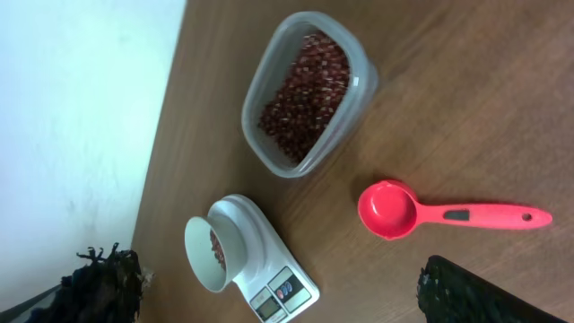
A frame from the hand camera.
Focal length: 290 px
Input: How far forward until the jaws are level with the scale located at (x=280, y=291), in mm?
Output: ~249 mm
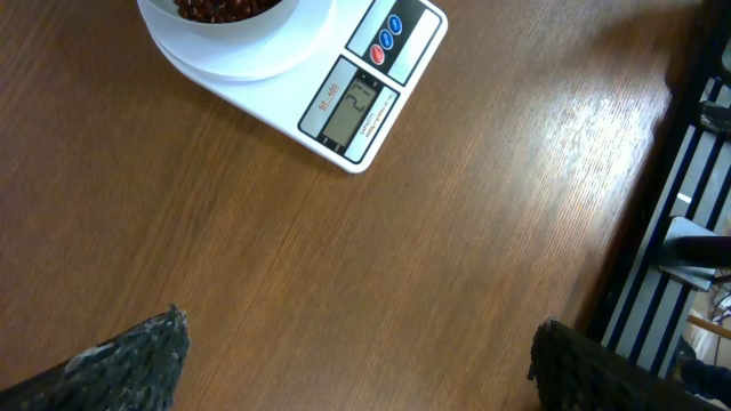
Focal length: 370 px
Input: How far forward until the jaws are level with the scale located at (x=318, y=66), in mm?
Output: ~229 mm
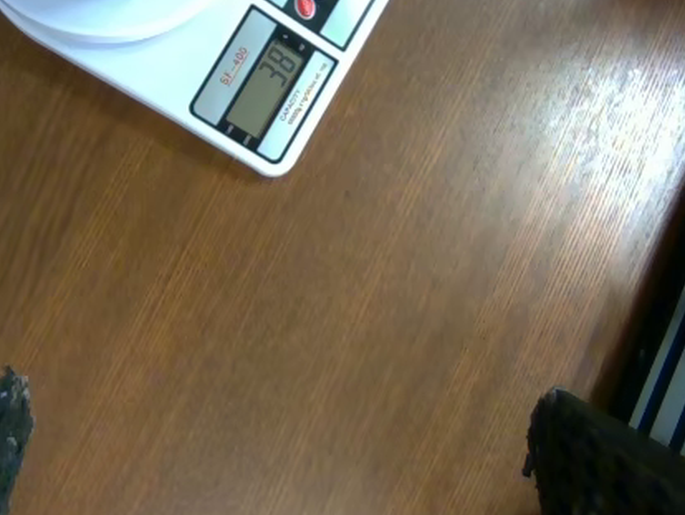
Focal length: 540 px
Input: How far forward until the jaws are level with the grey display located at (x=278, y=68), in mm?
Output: ~224 mm
